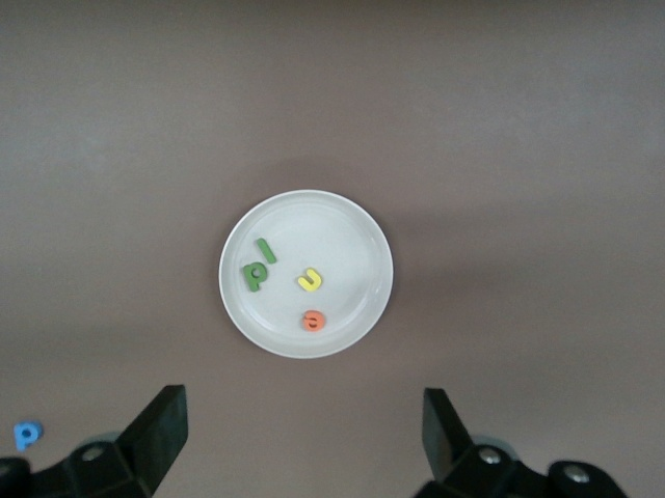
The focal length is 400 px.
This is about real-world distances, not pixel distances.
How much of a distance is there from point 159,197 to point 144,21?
18.3 centimetres

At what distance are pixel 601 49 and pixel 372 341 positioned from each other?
448 millimetres

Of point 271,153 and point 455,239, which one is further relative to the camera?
point 455,239

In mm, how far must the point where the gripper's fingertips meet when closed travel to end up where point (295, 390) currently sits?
370

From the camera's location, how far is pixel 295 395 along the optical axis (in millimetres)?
513

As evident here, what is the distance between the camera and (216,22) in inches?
16.59

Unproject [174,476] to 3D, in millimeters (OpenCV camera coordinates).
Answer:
(-209, 294, 516)

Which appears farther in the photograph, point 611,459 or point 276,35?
point 611,459

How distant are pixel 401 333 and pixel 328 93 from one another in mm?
303

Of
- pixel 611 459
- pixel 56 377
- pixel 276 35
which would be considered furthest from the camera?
pixel 611 459

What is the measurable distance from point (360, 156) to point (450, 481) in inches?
16.01

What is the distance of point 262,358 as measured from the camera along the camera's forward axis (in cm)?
49.8

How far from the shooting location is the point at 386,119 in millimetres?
460

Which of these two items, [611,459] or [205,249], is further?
[611,459]

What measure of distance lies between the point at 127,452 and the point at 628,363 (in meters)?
0.657

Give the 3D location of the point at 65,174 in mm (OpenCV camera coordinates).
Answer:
(-292, -82, 432)

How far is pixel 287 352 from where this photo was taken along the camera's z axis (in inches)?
18.69

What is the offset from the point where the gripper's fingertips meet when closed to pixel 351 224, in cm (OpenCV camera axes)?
(3.0, -9.0, 30.5)

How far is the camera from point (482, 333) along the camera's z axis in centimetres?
52.5

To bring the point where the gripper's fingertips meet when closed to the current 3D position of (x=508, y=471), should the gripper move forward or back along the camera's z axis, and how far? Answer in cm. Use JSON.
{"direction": "back", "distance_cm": 6.6}

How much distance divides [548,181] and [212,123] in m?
0.407

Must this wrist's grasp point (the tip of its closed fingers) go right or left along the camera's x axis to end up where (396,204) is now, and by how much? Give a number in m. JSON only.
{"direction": "right", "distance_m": 0.084}

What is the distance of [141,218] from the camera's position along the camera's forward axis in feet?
1.475

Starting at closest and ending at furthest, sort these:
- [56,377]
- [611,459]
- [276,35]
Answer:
1. [276,35]
2. [56,377]
3. [611,459]

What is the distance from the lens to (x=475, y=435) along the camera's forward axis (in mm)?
552

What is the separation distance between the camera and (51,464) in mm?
493

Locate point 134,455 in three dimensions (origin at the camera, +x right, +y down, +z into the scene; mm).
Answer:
(-56, 58, 111)
